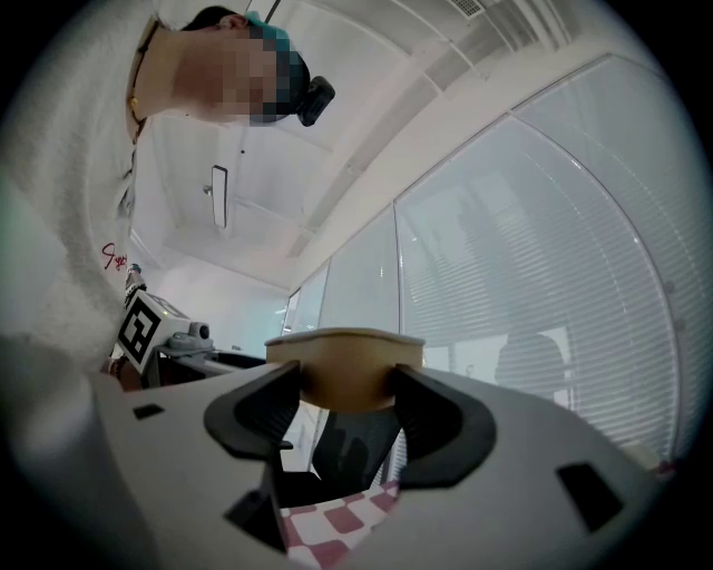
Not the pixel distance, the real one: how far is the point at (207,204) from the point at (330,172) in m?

approximately 2.31 meters

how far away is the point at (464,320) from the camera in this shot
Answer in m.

approximately 0.59 meters

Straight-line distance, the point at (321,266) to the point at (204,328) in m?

approximately 2.12 meters

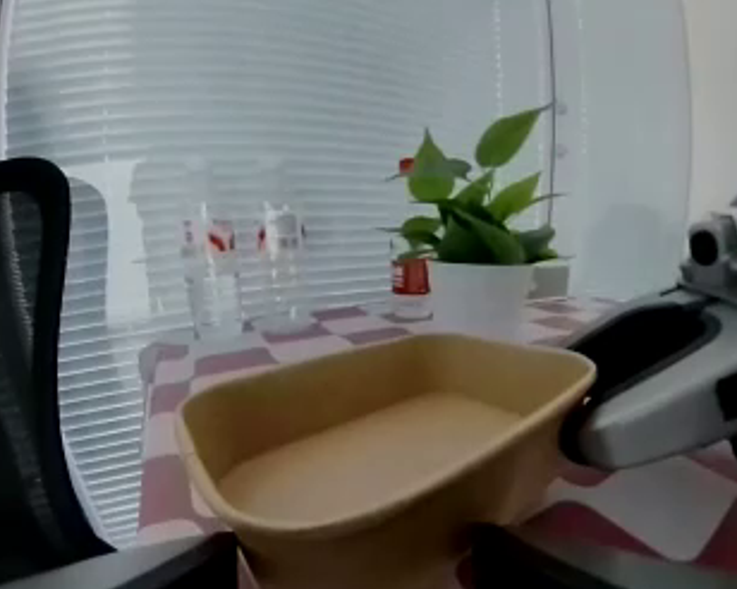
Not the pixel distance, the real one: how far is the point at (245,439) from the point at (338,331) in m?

approximately 0.34 meters

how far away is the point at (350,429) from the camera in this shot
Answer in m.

approximately 0.14 meters

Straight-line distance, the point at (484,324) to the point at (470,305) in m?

approximately 0.02 meters

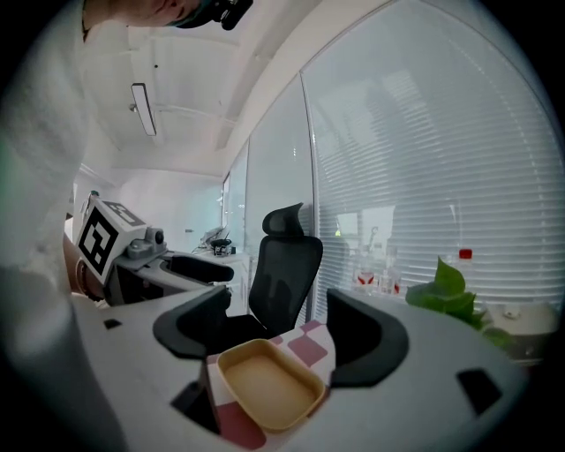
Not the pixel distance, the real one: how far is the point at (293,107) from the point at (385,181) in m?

approximately 0.91 meters

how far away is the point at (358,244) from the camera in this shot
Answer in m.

approximately 0.49 meters

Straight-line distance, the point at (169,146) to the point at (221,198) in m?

approximately 1.93 meters

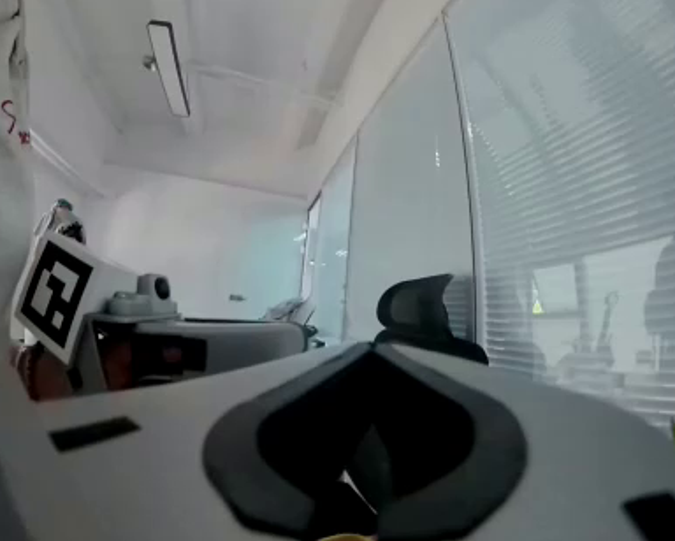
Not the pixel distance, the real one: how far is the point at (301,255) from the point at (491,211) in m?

approximately 3.01 meters

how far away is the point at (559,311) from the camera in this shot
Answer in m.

approximately 0.44 meters

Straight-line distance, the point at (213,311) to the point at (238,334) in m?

approximately 3.39 meters

